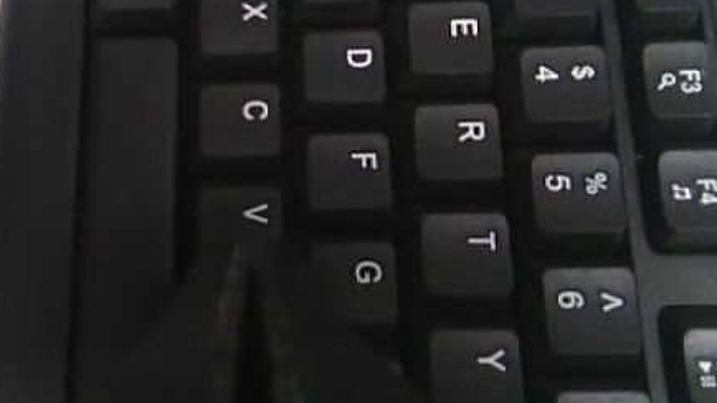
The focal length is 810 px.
What do the fingertips have to move, sideways, up/down and forward/back, to reach the keyboard at pixel (412, 17) (centimetres)? Roughly is fine. Answer in a sentence. Answer: Measured from the fingertips in the gripper frame, the keyboard at pixel (412, 17) lies 3 centimetres to the right, 4 centimetres up and 4 centimetres forward.
